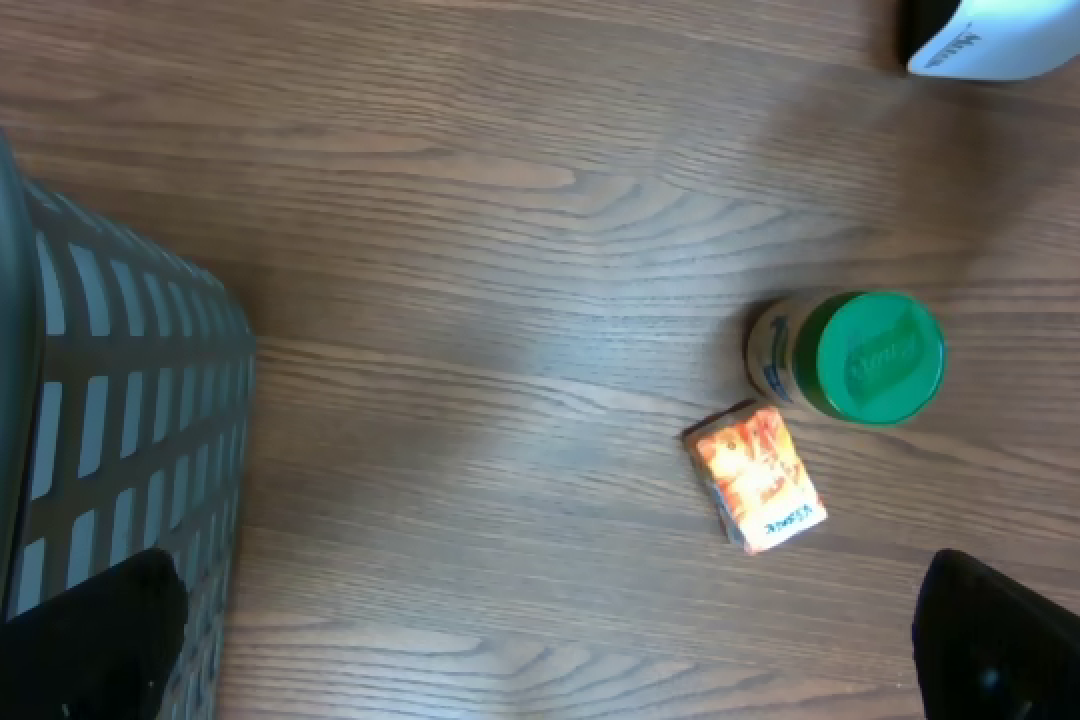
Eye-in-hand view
real length of the orange packet near column 749, row 467 (centimetres): 8.0
max dimension of the round green-lidded jar near column 847, row 349 (centimetres): 9.9
the round green-lidded jar near column 847, row 349 ↔ the orange packet near column 749, row 467 distance (centimetres): 9.0
the orange packet near column 749, row 467 aperture needed (centimetres): 5.2
